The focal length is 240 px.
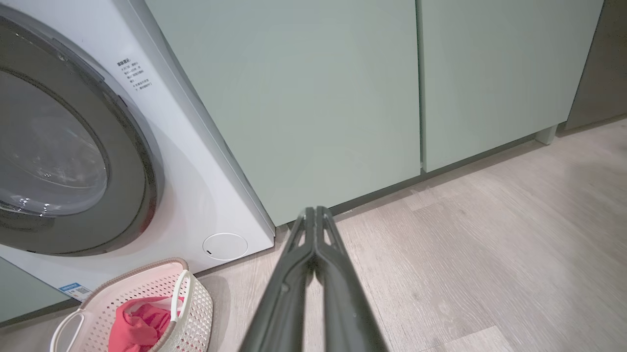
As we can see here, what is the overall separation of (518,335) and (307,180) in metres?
0.50

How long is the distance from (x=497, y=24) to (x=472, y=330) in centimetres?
59.2

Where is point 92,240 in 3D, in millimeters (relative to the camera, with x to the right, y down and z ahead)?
(-489, 97, 511)

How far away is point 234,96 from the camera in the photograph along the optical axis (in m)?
0.44

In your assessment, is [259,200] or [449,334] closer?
[449,334]

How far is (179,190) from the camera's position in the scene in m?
0.52

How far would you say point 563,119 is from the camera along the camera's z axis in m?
0.64

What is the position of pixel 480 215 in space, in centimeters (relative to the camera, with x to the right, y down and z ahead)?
(42.4, 4.9, 60.5)

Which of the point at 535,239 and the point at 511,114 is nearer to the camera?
the point at 535,239

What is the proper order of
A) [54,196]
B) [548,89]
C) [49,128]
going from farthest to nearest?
1. [548,89]
2. [54,196]
3. [49,128]

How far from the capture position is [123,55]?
14.13 inches

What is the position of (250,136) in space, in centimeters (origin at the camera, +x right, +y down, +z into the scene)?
(-13.1, -12.3, 49.4)

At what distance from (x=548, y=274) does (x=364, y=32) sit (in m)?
0.58

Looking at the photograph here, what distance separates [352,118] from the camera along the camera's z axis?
0.52m

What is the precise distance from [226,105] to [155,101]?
0.12 m

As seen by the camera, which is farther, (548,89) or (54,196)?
(548,89)

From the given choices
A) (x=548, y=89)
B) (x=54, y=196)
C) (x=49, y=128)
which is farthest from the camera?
(x=548, y=89)

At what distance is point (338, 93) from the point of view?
0.48 m

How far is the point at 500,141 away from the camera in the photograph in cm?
63.7

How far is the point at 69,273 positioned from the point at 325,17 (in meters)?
0.87

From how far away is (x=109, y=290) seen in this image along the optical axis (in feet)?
1.95

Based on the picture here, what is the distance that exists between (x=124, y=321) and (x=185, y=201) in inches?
9.94

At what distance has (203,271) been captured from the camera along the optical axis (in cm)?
69.9
